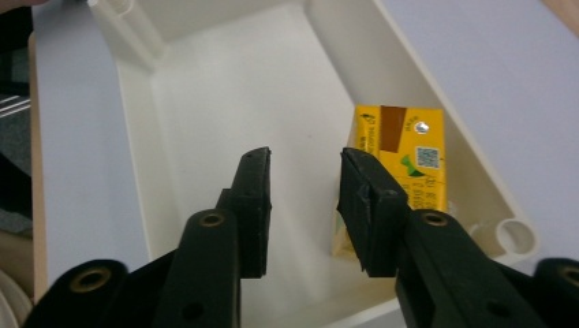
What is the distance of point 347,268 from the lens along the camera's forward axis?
210 mm

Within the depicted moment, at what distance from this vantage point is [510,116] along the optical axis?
24.6 cm

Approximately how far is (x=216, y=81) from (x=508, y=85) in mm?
262

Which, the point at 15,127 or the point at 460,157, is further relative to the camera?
the point at 15,127

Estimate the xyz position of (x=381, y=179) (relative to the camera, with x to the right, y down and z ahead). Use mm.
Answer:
(27, 4, 84)

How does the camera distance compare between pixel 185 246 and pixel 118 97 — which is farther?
pixel 118 97

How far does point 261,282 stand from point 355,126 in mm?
137

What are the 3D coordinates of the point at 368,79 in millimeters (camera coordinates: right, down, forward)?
(65, -69, 242)

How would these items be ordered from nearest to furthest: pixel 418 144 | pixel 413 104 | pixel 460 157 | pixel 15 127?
pixel 418 144
pixel 460 157
pixel 413 104
pixel 15 127

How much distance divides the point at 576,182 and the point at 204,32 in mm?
345

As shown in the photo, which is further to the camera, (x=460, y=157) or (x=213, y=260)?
(x=460, y=157)

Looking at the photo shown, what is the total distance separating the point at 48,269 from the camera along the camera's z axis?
0.762ft

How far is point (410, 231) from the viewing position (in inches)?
2.89

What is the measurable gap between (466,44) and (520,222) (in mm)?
203

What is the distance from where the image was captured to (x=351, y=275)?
8.20 inches

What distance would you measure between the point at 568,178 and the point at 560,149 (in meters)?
0.024

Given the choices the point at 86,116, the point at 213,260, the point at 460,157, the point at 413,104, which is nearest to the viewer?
the point at 213,260

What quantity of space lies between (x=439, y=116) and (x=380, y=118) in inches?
1.03

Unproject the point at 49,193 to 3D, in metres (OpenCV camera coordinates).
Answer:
(-0.208, 0.025, 0.257)

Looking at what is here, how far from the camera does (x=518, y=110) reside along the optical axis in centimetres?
24.8

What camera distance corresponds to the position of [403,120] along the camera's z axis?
0.440ft

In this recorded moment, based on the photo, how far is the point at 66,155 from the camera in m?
0.270

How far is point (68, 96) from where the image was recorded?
295 millimetres
